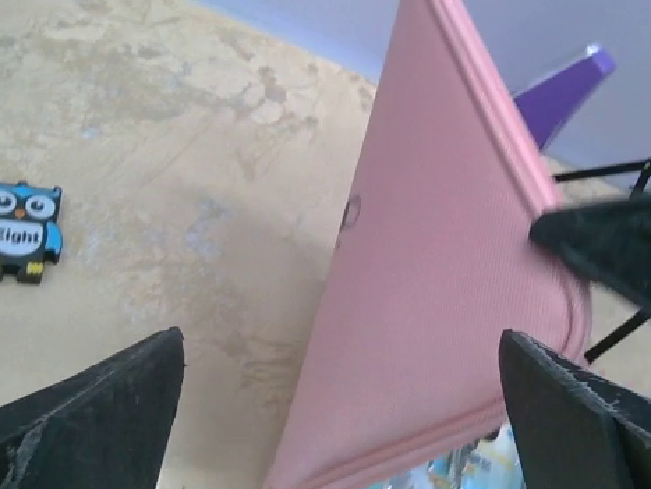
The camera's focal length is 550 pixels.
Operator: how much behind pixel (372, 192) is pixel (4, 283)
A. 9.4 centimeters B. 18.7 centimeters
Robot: A
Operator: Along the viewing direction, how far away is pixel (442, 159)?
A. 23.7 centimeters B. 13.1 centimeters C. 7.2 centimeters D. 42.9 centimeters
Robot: A
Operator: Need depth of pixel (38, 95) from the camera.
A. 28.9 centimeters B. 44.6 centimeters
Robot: B
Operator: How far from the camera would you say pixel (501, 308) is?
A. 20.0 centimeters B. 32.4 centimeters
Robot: A
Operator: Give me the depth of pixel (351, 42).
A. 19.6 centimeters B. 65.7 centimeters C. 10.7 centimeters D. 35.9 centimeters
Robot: B
